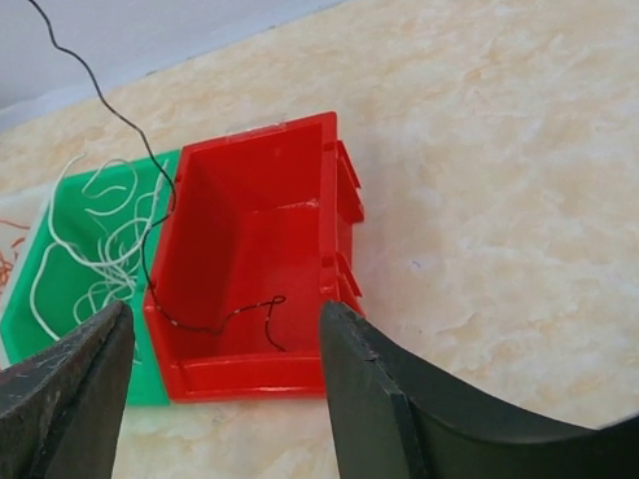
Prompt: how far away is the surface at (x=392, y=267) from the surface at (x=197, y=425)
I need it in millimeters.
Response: Around 167 mm.

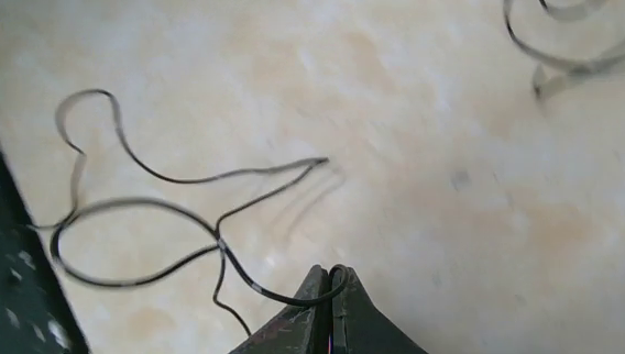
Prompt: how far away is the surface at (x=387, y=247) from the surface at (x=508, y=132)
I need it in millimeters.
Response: Around 63 mm.

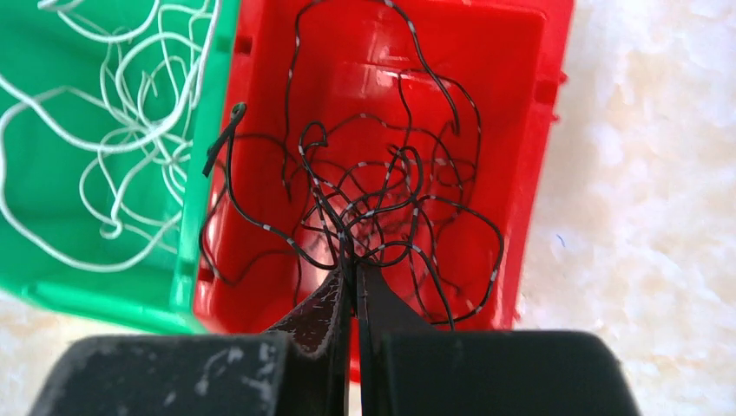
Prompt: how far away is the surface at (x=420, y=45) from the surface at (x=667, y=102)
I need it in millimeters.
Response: Around 139 mm.

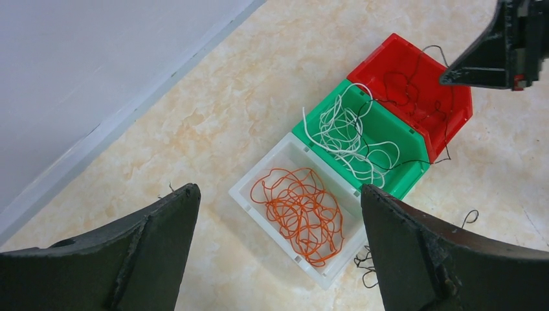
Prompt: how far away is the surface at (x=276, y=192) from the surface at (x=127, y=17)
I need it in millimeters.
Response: Around 342 mm.

